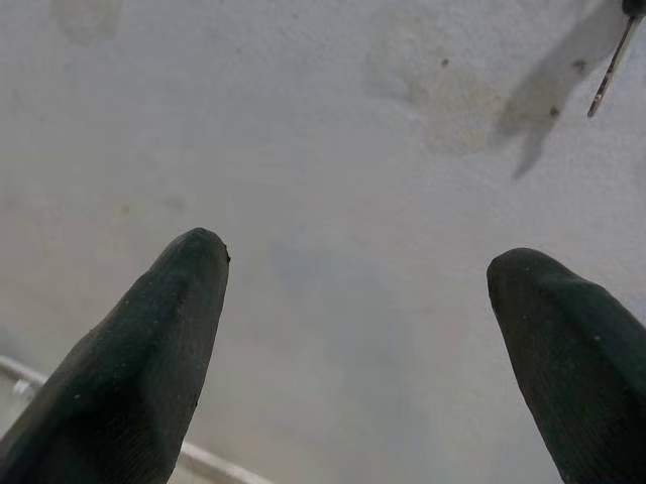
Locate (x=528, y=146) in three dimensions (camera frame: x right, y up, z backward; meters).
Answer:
(0.120, 0.053, -0.237)

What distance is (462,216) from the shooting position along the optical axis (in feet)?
0.908

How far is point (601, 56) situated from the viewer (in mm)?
199

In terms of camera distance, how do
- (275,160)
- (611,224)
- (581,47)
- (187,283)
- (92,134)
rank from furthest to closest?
1. (92,134)
2. (275,160)
3. (611,224)
4. (581,47)
5. (187,283)

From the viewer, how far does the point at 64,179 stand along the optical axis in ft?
1.463

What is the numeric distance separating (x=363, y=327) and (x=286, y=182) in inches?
6.05

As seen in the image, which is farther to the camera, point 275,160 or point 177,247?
point 275,160

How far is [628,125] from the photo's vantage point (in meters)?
0.210

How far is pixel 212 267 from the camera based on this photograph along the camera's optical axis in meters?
0.090

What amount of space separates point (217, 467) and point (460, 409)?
0.565 metres

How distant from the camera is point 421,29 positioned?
226 millimetres

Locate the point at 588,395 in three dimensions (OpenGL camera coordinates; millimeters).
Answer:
(43, -25, -65)

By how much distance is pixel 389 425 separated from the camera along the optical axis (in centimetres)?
45.0

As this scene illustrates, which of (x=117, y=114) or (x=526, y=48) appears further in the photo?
(x=117, y=114)

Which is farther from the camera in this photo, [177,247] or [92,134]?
[92,134]

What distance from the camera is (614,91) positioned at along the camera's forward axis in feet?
0.671

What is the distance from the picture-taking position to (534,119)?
0.227 m

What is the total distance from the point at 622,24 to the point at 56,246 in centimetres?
61.7

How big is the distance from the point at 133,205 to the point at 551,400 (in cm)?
42.2

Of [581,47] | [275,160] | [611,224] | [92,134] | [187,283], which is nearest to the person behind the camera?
[187,283]

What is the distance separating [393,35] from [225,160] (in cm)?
16.5

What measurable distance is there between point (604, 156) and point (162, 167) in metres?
0.334

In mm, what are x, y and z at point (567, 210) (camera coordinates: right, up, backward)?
(149, 16, -247)
